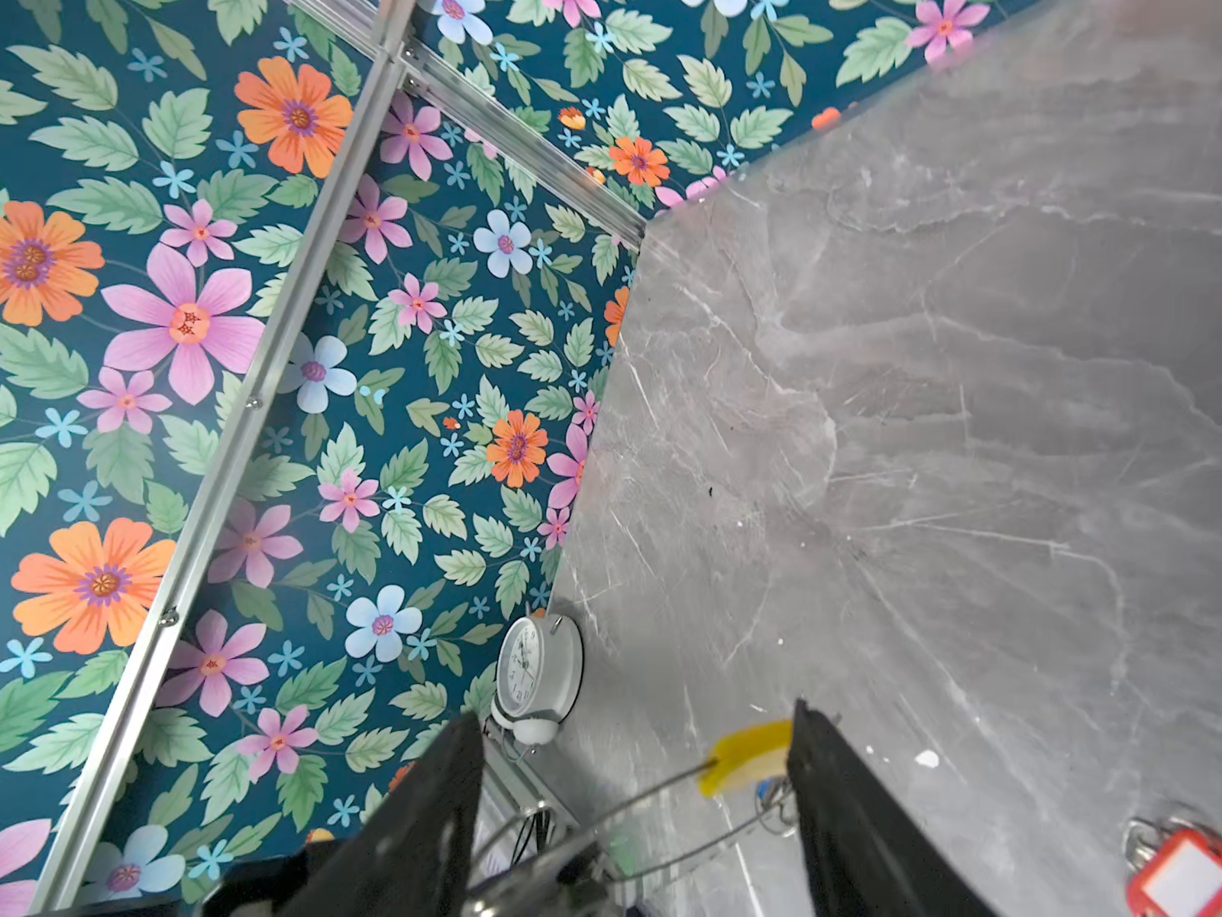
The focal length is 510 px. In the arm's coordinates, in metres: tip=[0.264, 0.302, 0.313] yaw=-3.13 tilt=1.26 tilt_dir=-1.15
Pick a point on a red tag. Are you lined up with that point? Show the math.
Red tag: at (1191, 880)
Going straight down, the gripper lands at: (1107, 778)
Gap right in the picture ≈ 0.015 m
Gap up in the picture ≈ -0.036 m
Picture right, in the arm's axes = (cos(yaw), sin(yaw)) = (cos(-3.13), sin(-3.13)) = (-1.000, -0.012)
Picture up, in the arm's axes = (-sin(yaw), cos(yaw)) = (0.012, -1.000)
Move = gap right * picture right + gap up * picture up = 0.015 * (-1.000, -0.012) + (-0.036) * (0.012, -1.000) = (-0.015, 0.036) m
Target = tip + move = (0.264, 0.302) + (-0.015, 0.036) = (0.249, 0.338) m
Length of the move = sqrt((-0.015)^2 + 0.036^2) = 0.039 m
Lined up (within 0.02 m)? 0.039 >= 0.02, so no
